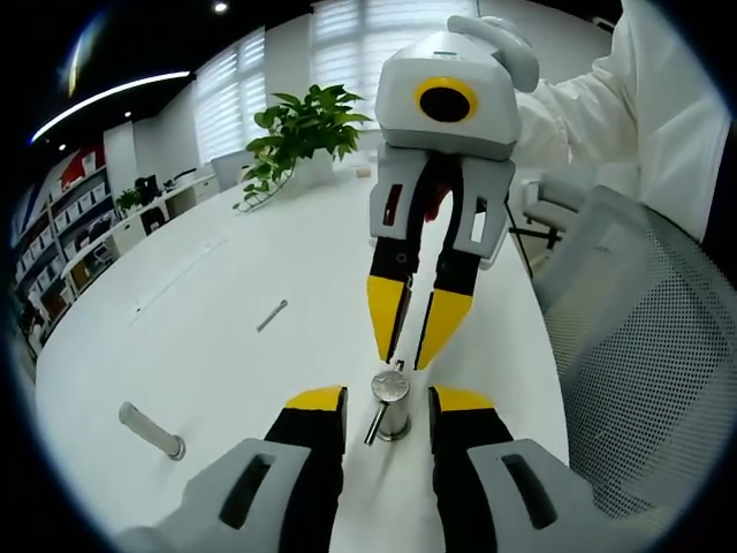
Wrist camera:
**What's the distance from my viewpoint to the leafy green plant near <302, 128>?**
It's roughly 0.596 meters from the lens.

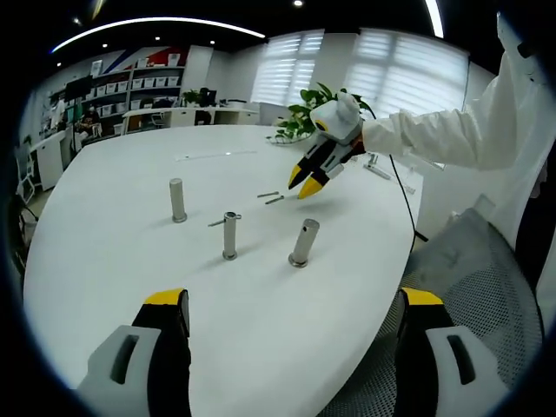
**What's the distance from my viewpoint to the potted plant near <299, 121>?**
It's roughly 0.809 meters from the lens.

